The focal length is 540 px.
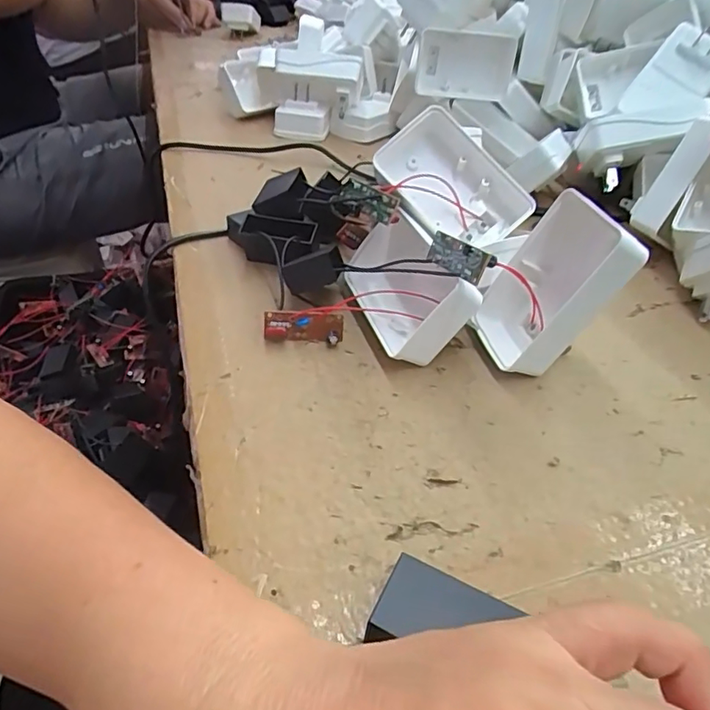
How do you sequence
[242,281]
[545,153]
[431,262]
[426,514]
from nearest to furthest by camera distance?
[426,514], [431,262], [242,281], [545,153]

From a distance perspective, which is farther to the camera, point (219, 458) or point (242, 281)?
point (242, 281)

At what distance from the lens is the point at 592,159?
1.420 feet

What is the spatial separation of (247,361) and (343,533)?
0.116 m

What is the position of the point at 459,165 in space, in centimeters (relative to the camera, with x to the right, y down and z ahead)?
(6.5, -11.7, 33.3)

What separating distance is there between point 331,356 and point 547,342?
0.115 metres

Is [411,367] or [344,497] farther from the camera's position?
[411,367]

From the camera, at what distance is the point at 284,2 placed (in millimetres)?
1078

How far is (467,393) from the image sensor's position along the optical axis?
285 millimetres

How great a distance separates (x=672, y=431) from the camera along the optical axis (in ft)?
0.893

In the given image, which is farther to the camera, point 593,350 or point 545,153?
point 545,153

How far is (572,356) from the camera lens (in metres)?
0.313

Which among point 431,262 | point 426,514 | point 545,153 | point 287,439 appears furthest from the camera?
point 545,153

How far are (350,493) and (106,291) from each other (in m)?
0.667

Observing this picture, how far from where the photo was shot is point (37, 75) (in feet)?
2.965

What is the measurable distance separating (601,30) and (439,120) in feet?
0.984

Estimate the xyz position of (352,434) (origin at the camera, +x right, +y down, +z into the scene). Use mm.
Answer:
(-1, 38, 258)

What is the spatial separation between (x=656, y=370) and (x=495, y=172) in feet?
0.488

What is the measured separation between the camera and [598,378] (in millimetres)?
301

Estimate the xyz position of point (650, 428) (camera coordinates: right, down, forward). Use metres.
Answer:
(0.149, 0.037, 0.272)

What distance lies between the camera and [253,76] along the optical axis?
0.632 metres

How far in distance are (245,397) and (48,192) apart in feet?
2.540

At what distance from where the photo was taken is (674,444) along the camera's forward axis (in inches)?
10.47
